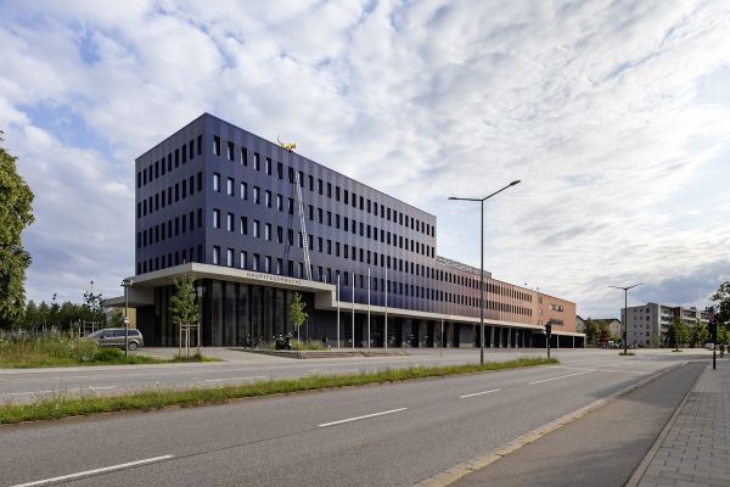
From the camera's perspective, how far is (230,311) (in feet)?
168

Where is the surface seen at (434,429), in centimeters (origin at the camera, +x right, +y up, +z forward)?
(114, -303, 995)

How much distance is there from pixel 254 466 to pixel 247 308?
1853 inches

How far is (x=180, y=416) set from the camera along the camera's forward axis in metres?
10.7

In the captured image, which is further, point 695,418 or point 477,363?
point 477,363

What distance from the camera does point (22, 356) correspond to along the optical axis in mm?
27312

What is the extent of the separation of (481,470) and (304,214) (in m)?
54.3

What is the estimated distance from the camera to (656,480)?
6.44 m

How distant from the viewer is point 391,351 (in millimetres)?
55750

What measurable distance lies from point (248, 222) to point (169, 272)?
8.58 m

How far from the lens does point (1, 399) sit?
12641 millimetres

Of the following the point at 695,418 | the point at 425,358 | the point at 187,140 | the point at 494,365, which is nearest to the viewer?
the point at 695,418

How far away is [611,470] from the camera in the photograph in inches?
284

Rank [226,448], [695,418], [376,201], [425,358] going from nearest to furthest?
[226,448] → [695,418] → [425,358] → [376,201]

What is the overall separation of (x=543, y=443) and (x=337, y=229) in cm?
5739

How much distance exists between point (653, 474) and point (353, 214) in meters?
62.6

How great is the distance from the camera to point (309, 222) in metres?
61.2

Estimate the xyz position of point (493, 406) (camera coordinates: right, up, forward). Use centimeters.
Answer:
(287, -363, 1360)

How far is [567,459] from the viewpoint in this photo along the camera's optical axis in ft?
25.3

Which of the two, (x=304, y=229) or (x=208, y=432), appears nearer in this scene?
(x=208, y=432)

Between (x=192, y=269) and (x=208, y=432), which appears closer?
(x=208, y=432)

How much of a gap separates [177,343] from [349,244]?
75.1 feet

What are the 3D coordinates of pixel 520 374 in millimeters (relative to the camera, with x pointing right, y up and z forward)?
(6688, -5639, 26250)
